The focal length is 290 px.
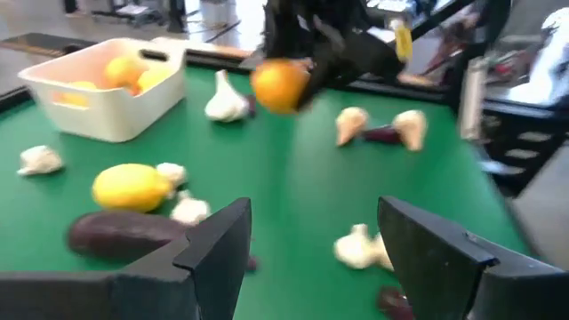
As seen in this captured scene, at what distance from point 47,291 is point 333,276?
270 millimetres

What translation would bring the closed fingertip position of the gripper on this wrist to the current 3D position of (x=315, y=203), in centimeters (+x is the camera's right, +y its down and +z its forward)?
(2.5, 2.9, 24.3)

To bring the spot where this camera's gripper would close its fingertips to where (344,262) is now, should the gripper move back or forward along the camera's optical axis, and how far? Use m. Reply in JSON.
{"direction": "forward", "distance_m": 0.178}

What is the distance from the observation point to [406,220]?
8.4 cm

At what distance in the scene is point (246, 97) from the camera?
531mm

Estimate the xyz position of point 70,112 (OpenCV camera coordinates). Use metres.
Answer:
(-0.293, -0.069, 0.387)

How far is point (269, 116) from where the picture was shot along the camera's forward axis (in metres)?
0.517

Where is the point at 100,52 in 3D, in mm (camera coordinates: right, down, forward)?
(-321, -193, 493)

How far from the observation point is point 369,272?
0.283 meters

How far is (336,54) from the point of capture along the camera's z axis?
0.237 m

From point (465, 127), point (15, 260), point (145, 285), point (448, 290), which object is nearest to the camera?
point (145, 285)

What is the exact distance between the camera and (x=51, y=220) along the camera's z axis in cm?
29.6

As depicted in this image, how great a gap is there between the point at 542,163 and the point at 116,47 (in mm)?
922

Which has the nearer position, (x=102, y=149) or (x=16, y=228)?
(x=16, y=228)

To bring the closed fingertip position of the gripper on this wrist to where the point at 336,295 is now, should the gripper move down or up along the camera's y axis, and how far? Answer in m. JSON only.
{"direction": "down", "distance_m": 0.101}

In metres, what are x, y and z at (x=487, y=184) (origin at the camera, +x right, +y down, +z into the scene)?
(0.293, 0.030, 0.416)

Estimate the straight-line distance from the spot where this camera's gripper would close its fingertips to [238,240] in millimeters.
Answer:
32

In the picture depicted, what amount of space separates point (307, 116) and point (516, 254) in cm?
48.0

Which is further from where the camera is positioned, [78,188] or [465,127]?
[465,127]

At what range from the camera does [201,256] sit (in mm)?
63

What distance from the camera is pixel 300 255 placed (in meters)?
0.292

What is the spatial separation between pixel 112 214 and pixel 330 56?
236 millimetres

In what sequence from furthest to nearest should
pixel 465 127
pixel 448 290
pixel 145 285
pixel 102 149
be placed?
1. pixel 465 127
2. pixel 102 149
3. pixel 448 290
4. pixel 145 285

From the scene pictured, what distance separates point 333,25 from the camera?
265 mm

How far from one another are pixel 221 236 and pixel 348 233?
0.267 metres

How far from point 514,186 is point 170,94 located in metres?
0.780

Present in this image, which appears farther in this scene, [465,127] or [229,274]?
[465,127]
